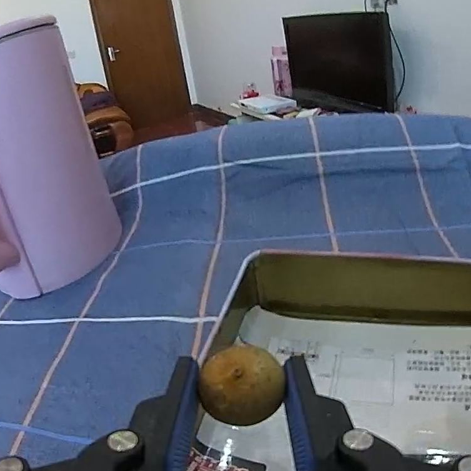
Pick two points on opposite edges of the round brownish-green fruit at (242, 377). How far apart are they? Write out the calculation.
Real span ~ 2.4 cm
Endpoints: (242, 345), (242, 425)
Span in pixels = 425 - 345 = 80 px
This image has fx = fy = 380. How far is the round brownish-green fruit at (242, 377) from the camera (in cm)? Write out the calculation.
Distance = focal length * real span / span in pixels = 380 * 2.4 / 80 = 11.4 cm
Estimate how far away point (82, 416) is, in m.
0.18
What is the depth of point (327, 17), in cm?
145.5
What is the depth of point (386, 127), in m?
0.33
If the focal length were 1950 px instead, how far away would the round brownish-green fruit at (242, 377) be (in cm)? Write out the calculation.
Distance = focal length * real span / span in pixels = 1950 * 2.4 / 80 = 58.5 cm
